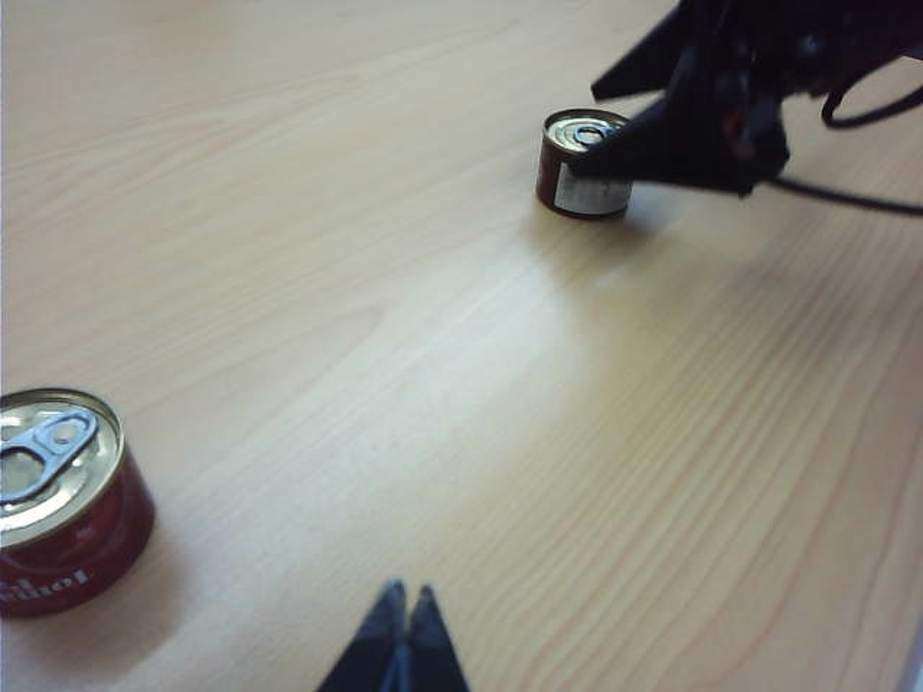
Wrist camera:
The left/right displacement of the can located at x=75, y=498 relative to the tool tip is 0.096 m to the left.
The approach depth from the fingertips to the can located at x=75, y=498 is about 0.066 m.
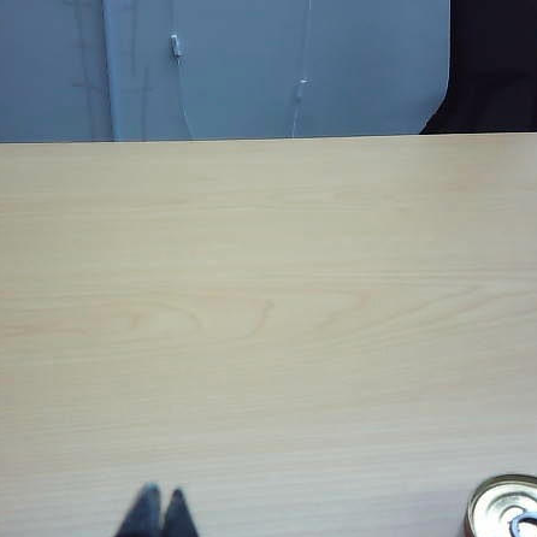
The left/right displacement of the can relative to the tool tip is 0.124 m to the right.
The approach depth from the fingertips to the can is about 0.072 m.
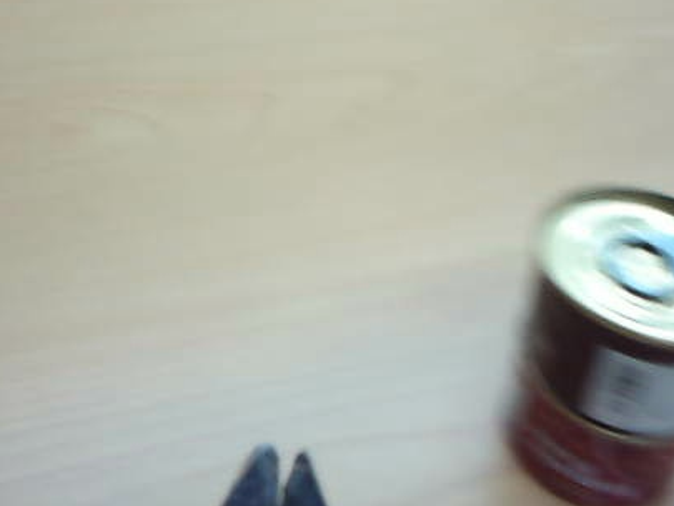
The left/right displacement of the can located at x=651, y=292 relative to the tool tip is 0.080 m to the right.
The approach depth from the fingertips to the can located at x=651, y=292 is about 0.083 m.
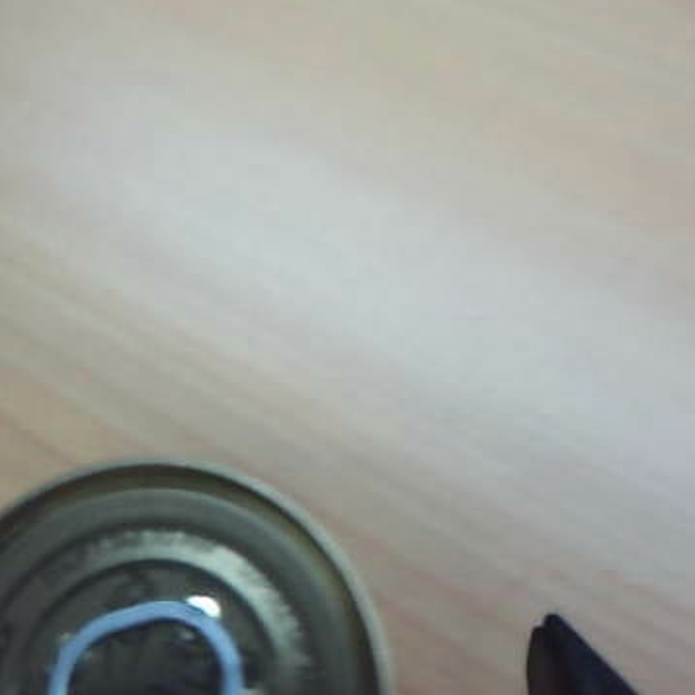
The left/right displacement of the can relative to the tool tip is 0.011 m to the left.
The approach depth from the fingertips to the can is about 0.014 m.
